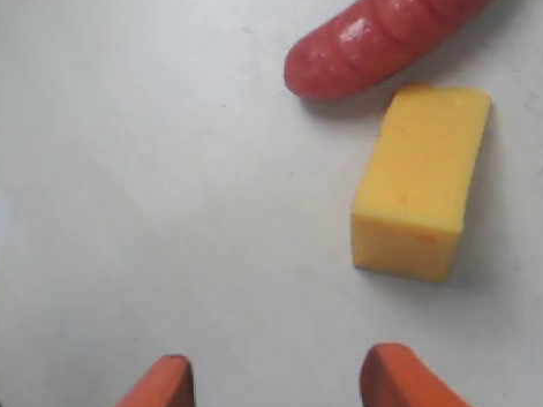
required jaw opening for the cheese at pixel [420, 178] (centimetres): 3.2
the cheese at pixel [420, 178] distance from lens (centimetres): 17.4
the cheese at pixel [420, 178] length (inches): 2.7
